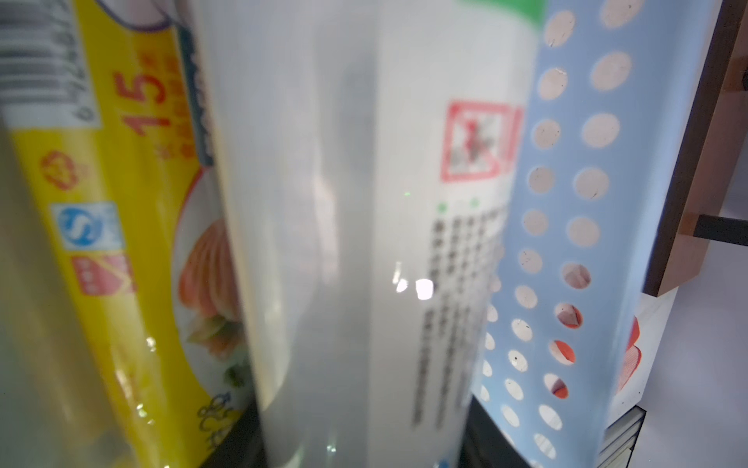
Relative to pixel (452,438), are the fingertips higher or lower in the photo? higher
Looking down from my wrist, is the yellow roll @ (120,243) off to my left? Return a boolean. true
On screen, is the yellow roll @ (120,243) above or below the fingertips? above
